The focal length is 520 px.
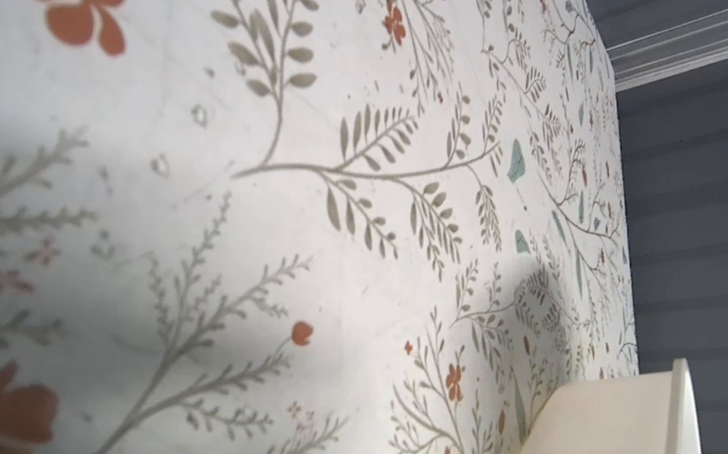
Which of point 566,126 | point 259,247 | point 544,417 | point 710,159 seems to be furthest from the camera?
point 710,159

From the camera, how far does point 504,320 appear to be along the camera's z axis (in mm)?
226

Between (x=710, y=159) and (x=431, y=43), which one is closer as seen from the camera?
(x=431, y=43)

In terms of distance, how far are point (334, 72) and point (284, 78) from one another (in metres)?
0.022

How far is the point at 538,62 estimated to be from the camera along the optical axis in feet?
1.096

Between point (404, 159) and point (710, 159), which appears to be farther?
point (710, 159)

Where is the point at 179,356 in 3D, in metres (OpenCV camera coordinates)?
(-0.032, 0.022, 0.091)

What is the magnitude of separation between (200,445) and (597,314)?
0.373 metres

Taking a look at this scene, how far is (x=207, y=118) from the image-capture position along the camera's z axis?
10.7 centimetres

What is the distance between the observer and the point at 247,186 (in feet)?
0.367

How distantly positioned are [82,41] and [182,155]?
0.022 meters

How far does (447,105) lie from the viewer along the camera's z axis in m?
0.205

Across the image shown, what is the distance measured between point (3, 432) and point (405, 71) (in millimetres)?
147

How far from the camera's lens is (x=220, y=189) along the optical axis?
10.6 cm

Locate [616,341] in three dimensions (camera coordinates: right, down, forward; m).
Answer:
(0.232, 0.099, 0.452)

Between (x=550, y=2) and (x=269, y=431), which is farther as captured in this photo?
(x=550, y=2)

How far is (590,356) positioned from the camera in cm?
35.9

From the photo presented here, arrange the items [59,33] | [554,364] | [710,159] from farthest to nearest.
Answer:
[710,159]
[554,364]
[59,33]

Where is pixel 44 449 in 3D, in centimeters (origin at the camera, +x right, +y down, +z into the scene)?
(-4.4, 2.9, 7.1)

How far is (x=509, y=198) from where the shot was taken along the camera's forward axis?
0.828 ft

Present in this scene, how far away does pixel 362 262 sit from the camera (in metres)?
0.141
